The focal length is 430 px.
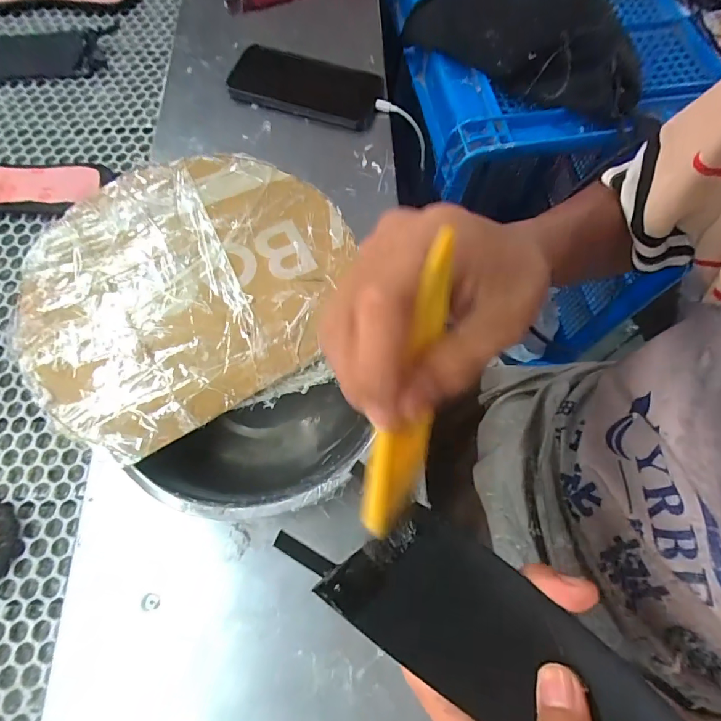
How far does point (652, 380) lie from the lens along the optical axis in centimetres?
30.3

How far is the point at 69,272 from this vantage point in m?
0.291

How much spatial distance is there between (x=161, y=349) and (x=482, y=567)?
22.2cm

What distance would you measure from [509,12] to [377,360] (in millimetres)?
520

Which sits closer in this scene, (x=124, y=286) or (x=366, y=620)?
(x=366, y=620)

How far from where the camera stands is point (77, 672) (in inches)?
10.63

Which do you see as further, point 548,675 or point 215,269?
point 215,269

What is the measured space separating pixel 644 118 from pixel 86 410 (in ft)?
1.930

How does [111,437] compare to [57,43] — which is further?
[57,43]

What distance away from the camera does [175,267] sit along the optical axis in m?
0.296

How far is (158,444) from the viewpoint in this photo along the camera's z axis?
256mm

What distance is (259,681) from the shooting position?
10.68 inches

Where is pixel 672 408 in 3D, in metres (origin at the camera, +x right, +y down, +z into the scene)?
(0.200, 0.031, 0.276)

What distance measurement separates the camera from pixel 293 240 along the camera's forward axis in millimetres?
309

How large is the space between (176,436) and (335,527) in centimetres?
12.6

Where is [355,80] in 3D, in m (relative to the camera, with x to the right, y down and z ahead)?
(-0.005, -0.301, 0.460)

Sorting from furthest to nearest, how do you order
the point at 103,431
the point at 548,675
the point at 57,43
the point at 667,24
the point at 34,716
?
the point at 667,24
the point at 57,43
the point at 34,716
the point at 103,431
the point at 548,675

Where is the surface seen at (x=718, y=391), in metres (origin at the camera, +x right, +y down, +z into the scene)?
(0.193, 0.017, 0.232)

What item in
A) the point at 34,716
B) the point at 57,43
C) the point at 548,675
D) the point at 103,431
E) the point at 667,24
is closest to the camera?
the point at 548,675

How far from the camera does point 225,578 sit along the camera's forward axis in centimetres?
29.2

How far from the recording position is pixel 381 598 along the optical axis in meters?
0.187

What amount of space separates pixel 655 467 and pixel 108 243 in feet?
1.378

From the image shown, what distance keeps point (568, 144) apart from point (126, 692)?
0.598m
